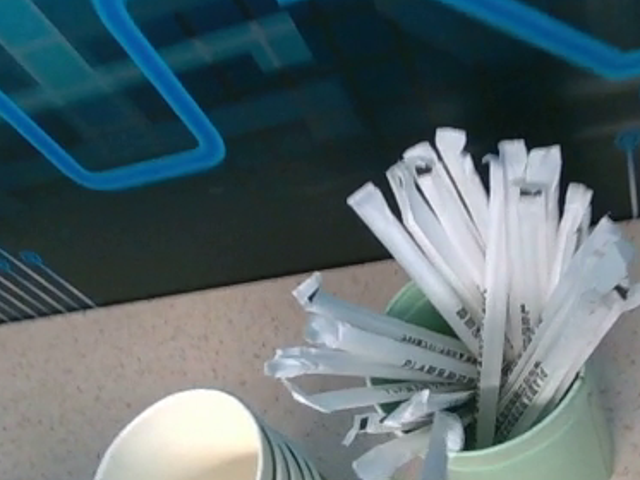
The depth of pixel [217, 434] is 33.3 cm.
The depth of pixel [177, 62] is 42.2 cm.
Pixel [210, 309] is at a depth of 61.4 cm.
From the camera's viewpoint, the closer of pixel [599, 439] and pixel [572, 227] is pixel [572, 227].
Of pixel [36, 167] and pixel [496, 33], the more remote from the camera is pixel [36, 167].
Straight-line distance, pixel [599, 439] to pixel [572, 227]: 14.1 cm.
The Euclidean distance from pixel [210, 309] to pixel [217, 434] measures 28.7 cm.
